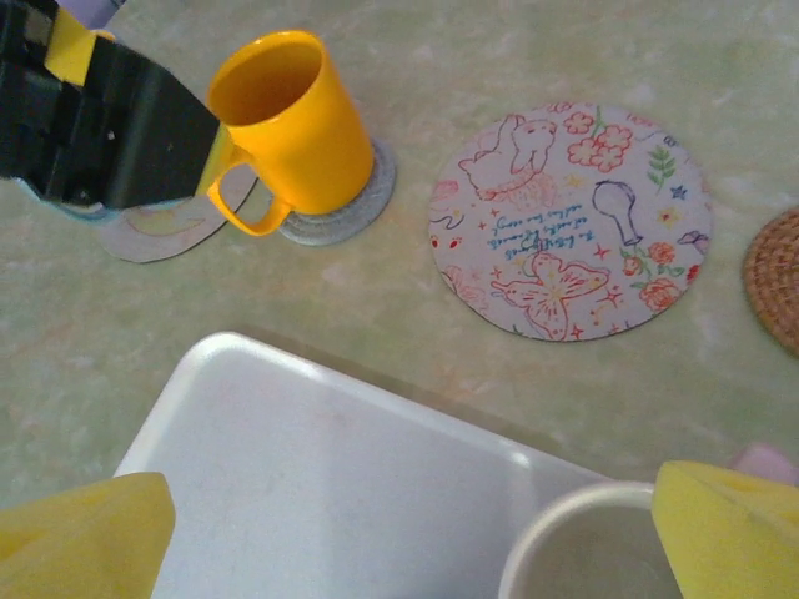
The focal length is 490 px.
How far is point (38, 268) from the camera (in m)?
0.441
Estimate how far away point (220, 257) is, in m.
0.383
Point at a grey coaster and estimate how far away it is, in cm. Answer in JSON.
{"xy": [333, 227], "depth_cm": 35.6}
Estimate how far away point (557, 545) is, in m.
0.167
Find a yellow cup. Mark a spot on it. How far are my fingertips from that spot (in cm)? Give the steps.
Where the fingertips would meet: at (412, 490), depth ≈ 9.3 cm
Yellow cup: at (279, 99), depth ≈ 33.0 cm
Ahead = object depth − fingertip depth = 33.0 − 9.3 = 23.7 cm
Right of the fingertips ≈ -8.6 cm
Down from the fingertips ≈ -17.4 cm
Distance = √(ahead² + right² + down²) = √(23.7² + (-8.6)² + (-17.4)²) = 30.6 cm
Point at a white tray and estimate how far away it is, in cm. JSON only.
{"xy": [320, 486], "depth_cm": 28.1}
